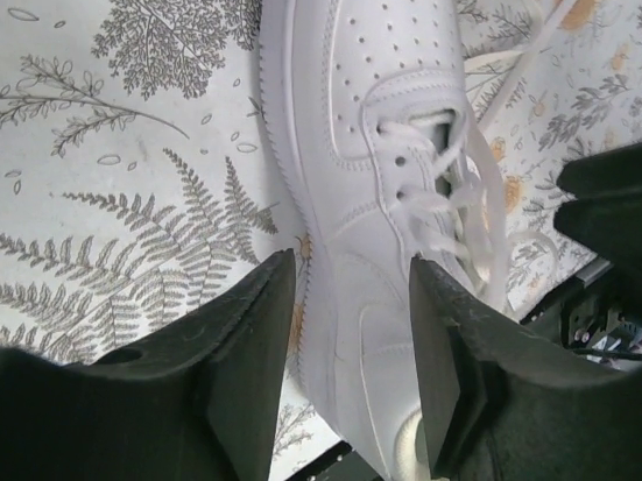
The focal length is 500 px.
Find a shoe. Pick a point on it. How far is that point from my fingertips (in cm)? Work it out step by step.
Where the fingertips would meet: at (354, 269), depth ≈ 14.9 cm
Shoe: at (381, 148), depth ≈ 19.8 cm
Forward = object depth - fingertip depth = 19.8 - 14.9 = 4.9 cm
Right of the fingertips ≈ 1.0 cm
Down from the fingertips ≈ -4.2 cm
Total distance = √(forward² + right² + down²) = √(4.9² + 1.0² + (-4.2)²) = 6.5 cm
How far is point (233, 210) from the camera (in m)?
0.244
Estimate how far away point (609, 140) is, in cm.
40.8
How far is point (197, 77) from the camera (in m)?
0.215
